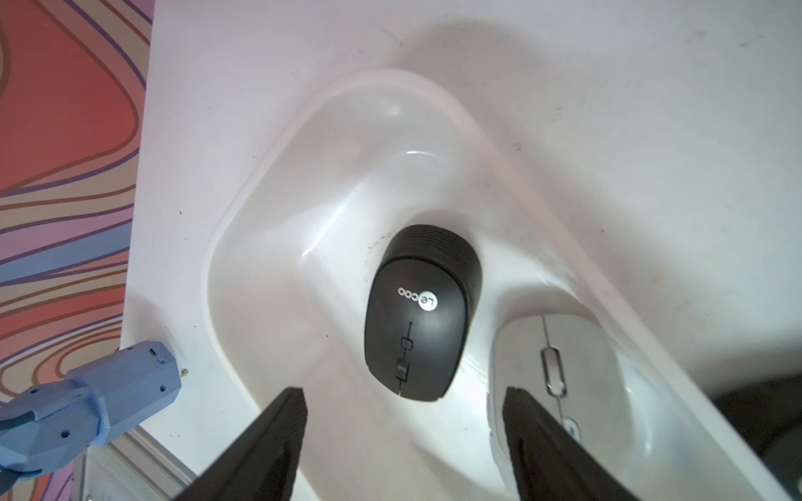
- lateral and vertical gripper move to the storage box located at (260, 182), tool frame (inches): 2.7 to the left, 2.1 up
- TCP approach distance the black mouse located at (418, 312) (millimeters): 55
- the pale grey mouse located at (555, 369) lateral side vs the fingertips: right
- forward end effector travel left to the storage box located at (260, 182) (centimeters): 7.1
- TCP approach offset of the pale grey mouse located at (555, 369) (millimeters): 29
